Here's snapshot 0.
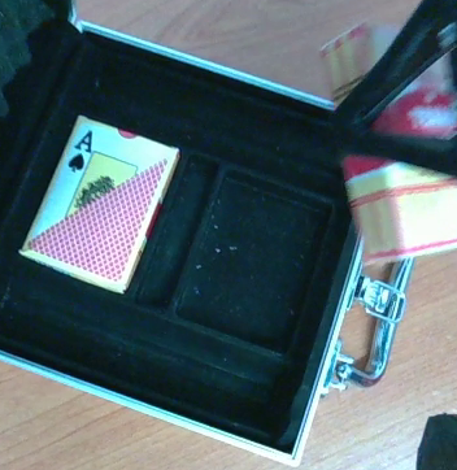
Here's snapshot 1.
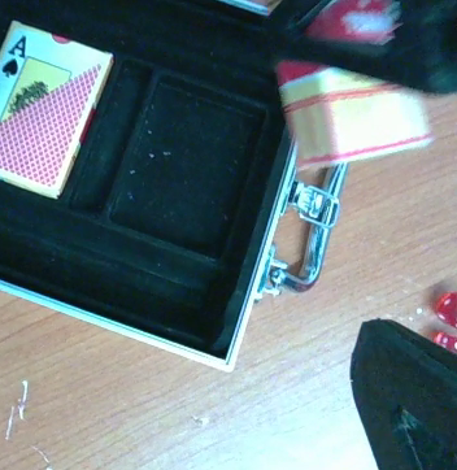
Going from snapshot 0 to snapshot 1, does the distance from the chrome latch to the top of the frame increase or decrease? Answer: Decrease
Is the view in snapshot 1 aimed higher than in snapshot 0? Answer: No
